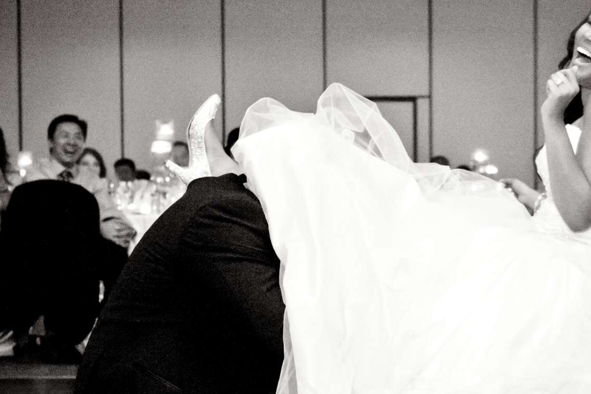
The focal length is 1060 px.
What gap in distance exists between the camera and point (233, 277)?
1.86 meters

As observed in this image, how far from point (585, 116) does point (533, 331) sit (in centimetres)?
57

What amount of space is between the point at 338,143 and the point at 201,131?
26cm

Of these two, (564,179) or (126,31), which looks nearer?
(564,179)

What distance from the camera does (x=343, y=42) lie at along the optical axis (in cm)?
1013

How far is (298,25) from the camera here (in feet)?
33.3

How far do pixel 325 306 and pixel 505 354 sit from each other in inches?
12.6

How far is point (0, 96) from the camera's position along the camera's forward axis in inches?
409

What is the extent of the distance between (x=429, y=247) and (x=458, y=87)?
837cm

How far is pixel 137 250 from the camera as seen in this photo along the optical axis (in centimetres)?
194

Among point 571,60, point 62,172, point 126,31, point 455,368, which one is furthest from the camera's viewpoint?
point 126,31

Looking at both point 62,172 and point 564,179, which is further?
point 62,172

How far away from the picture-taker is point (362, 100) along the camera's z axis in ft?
7.00

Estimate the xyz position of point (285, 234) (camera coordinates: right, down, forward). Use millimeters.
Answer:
(-17, 66, 1835)

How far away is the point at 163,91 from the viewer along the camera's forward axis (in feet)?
33.6

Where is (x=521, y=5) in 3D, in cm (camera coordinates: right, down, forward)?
(214, -181, 999)

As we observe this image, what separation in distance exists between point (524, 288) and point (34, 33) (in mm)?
9131

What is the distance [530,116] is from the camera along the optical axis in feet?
32.8

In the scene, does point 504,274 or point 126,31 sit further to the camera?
point 126,31

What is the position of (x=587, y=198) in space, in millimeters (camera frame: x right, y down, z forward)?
(590, 3, 2107)

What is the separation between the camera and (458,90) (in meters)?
10.1

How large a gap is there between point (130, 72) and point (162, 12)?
633 mm

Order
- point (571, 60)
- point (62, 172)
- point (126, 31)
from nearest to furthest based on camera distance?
point (571, 60), point (62, 172), point (126, 31)
